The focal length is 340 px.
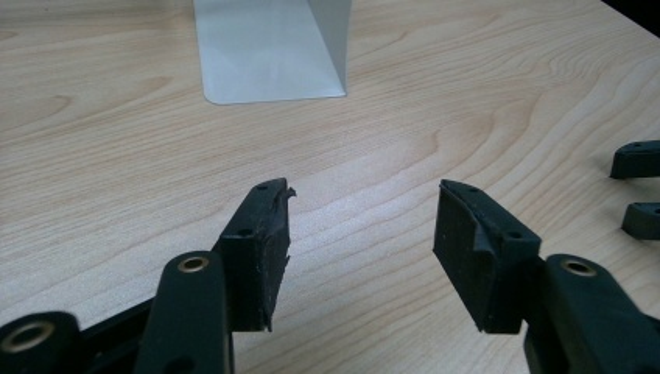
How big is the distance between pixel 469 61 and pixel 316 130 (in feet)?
0.49

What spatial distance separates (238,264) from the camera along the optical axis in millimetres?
72

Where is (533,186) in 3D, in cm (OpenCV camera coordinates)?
(12.0, -0.1, 19.9)

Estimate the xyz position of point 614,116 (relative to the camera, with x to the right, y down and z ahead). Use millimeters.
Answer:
(216, -54, 254)

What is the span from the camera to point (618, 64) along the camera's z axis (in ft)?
0.99

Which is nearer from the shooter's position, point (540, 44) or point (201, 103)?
point (201, 103)

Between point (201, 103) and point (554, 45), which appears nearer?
point (201, 103)

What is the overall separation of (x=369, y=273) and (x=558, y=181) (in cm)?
13.9

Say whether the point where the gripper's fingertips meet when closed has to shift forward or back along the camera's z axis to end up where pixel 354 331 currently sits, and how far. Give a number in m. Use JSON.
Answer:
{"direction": "forward", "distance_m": 0.023}

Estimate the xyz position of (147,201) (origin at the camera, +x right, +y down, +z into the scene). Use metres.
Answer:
(-0.083, 0.006, 0.152)

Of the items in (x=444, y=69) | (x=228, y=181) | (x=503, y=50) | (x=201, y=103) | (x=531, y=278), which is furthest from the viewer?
(x=503, y=50)

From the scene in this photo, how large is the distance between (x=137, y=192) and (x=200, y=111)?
5.7 centimetres

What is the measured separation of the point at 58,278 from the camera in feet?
0.42

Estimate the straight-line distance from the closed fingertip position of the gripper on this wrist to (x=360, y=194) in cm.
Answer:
6.1

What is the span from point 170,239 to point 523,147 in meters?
0.21

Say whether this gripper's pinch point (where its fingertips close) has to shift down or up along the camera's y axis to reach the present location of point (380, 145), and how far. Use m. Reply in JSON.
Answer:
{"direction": "up", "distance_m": 0.032}

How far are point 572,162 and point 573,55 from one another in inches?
5.56

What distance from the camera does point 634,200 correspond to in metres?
0.21

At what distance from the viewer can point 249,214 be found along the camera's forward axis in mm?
79

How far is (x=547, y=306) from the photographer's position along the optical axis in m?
0.06

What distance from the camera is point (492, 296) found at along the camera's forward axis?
0.07 m

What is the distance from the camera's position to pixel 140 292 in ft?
0.43

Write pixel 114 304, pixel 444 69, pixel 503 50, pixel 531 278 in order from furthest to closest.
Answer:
pixel 503 50 → pixel 444 69 → pixel 114 304 → pixel 531 278

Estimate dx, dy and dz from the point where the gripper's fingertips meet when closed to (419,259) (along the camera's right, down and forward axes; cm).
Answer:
(3.3, 2.6, 4.6)

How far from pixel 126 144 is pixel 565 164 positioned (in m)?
0.26

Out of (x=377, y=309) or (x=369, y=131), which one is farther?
(x=369, y=131)

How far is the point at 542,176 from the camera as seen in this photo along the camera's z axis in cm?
20.5
